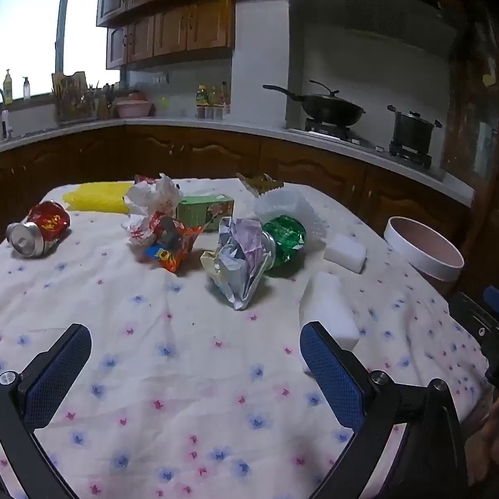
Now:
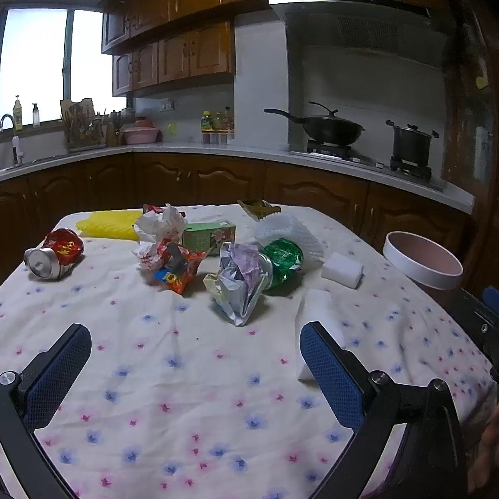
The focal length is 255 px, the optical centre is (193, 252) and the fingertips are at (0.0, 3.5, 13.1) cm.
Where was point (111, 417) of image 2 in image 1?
[97, 416]
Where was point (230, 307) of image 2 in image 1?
[230, 288]
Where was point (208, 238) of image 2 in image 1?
[205, 212]
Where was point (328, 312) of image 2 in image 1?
[338, 297]
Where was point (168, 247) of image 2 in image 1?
[161, 221]
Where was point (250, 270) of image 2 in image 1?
[253, 248]
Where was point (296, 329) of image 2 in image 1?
[301, 317]
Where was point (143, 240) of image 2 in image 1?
[134, 213]
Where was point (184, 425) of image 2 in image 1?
[180, 425]
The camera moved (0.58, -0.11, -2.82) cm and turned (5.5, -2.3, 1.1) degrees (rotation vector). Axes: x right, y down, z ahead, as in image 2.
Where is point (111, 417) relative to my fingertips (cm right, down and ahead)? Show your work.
In image 1: (97, 416)
Lens distortion: large, but it mostly cancels out here
With the camera's turn undone = (97, 416) rotated by (-5.5, 2.3, -1.1) degrees = (106, 452)
Disparity in y = 452 − 417 = 35 px
Pixels from centre = 452 − 252 = 200 px
Depth = (focal length × move down − pixels from centre × move ahead) ÷ disparity = (255 × (-0.11) − 200 × (-2.82)) ÷ 35 = (-28.05 − (-564)) ÷ 35 = 535.95 ÷ 35 = 15.3 cm
Right of the camera ≈ -6.1 cm
Down from the camera ≈ 12.3 cm
From the fingertips = (right, down, depth) − fingertips = (-6.1, 12.3, 15.3) − (0.0, 3.5, 13.1) = (-6.1, 8.8, 2.2) cm
Between the fingers? no
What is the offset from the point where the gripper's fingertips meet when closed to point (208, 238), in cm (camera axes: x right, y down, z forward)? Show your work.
In image 1: (205, 212)
Lens distortion: small
With the camera's turn undone = (205, 212) rotated by (-5.5, 2.3, -1.1) degrees = (215, 236)
Disparity in x = 215 − 208 = 7 px, too small to triangulate
Estimated depth ≈ 38.3 cm
Right of the camera = (x − centre x) × depth ÷ focal length = (208 − 193) × 38.3 ÷ 255 = 2.3 cm
Down from the camera = (y − centre y) × depth ÷ focal length = (238 − 252) × 38.3 ÷ 255 = -2.1 cm
From the fingertips = (right, down, depth) − fingertips = (2.3, -2.1, 38.3) − (0.0, 3.5, 13.1) = (2.3, -5.6, 25.2) cm
Between the fingers? no
